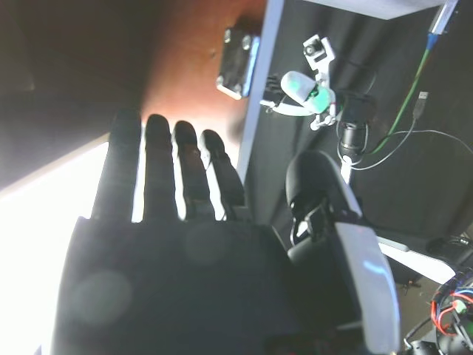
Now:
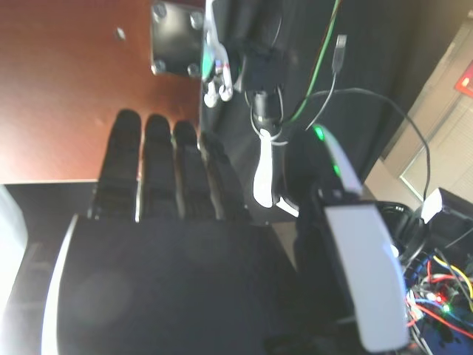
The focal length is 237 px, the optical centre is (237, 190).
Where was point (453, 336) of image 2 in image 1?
out of view
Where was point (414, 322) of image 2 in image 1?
[459, 313]
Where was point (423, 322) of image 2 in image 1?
[467, 315]
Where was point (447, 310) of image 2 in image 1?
out of view
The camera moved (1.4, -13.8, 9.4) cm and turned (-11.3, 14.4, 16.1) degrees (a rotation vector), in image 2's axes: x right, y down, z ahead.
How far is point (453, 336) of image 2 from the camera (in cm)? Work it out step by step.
Same point in image 1: out of view, so can't triangulate
Estimated depth ~ 25.6 cm
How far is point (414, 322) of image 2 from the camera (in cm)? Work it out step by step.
Same point in image 1: (459, 313)
Lens distortion: too large to triangulate
Estimated depth ~ 26.6 cm
